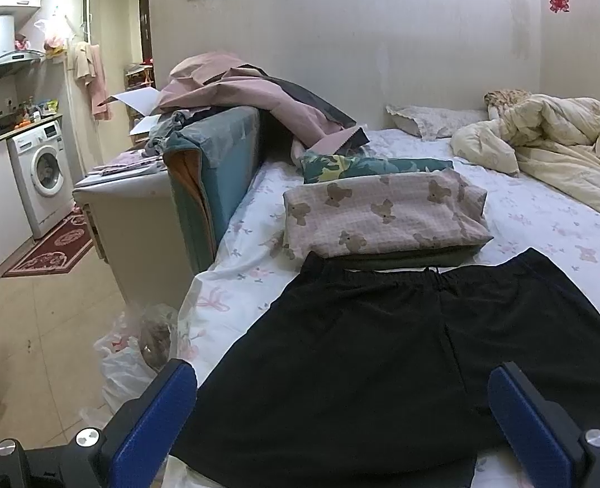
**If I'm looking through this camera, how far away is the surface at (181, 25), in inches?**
approx. 53.8 in

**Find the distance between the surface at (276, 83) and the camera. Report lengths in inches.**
approx. 42.5 in

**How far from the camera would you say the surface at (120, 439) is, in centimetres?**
approx. 6.7 cm

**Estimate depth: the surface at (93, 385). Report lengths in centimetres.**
approx. 88.9 cm

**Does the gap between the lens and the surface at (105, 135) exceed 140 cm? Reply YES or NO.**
YES

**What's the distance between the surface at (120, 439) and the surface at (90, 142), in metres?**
approx. 3.088 m

